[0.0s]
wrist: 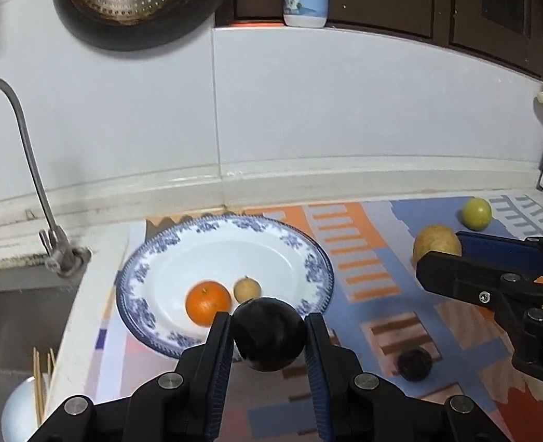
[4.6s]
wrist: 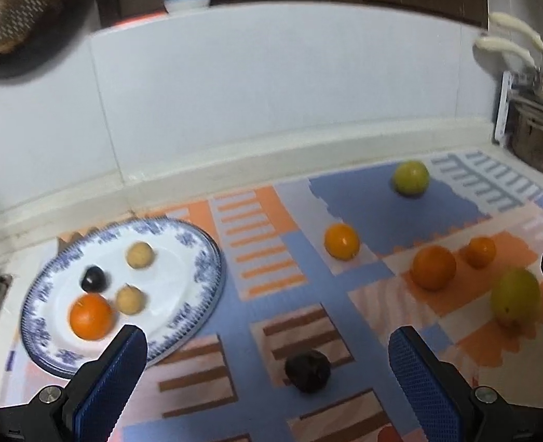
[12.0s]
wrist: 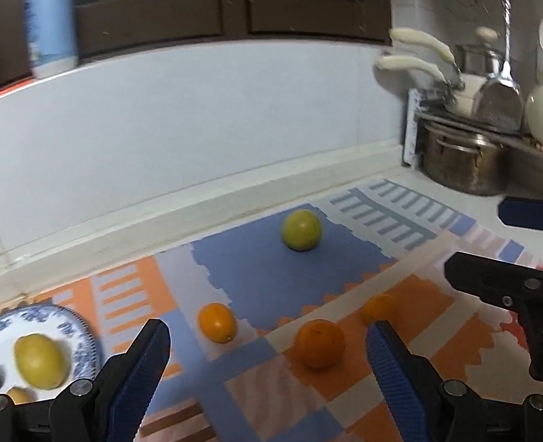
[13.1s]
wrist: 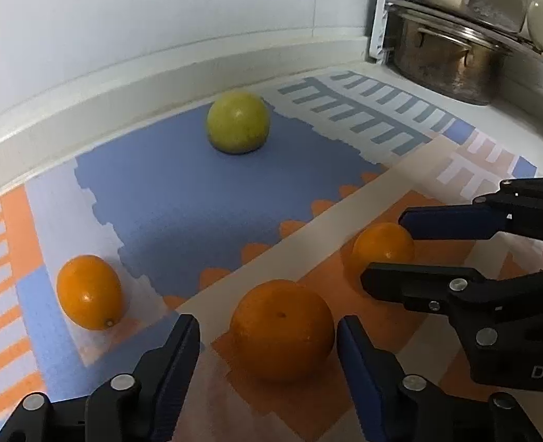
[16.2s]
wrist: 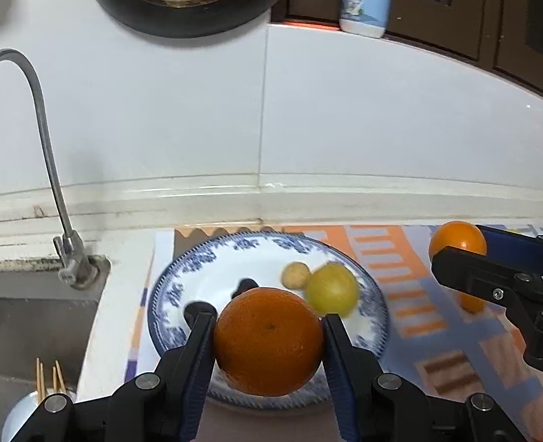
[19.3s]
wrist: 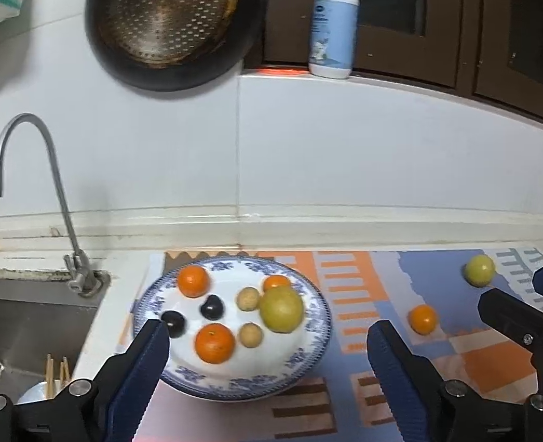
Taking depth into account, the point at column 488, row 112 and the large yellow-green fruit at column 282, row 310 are 0.450 metres apart.
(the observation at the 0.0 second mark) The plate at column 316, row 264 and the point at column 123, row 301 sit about 0.195 metres from each other.
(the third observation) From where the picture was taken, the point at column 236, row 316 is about 0.290 metres away.
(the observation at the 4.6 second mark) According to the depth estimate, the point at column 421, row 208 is 0.363 metres from the camera.
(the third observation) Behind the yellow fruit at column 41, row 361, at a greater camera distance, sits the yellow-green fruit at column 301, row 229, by 0.171 metres.
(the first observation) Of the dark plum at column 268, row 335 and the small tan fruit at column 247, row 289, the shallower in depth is the dark plum.
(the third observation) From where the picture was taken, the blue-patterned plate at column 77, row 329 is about 0.257 metres away.
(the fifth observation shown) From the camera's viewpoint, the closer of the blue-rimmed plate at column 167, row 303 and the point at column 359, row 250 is the blue-rimmed plate at column 167, row 303.
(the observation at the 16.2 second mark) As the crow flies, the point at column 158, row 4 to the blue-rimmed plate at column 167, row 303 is 0.283 metres.
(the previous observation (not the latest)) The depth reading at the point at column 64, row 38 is 0.258 metres.
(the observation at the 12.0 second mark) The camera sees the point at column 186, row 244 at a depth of 0.398 metres.
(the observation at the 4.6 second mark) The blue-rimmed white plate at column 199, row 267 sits 0.288 metres from the camera.
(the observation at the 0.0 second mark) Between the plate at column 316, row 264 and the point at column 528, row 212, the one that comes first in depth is the plate at column 316, row 264.
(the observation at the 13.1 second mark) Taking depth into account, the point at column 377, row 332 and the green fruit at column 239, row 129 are 0.160 metres apart.
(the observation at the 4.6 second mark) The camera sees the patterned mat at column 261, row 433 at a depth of 0.164 metres.
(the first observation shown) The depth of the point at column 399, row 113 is 0.437 metres.
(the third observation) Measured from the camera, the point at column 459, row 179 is 0.506 metres away.
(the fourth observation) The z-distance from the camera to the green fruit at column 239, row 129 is 0.220 metres.
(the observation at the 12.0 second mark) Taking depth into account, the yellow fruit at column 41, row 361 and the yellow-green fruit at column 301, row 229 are 0.300 metres apart.
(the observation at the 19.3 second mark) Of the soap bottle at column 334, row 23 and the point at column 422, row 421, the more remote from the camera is the soap bottle at column 334, row 23.
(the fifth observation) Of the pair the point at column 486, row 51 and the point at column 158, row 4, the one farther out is the point at column 486, row 51.
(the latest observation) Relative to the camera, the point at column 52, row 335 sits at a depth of 0.309 metres.
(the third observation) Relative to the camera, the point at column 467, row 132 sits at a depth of 0.464 metres.
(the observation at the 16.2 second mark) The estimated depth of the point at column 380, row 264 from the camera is 0.355 metres.
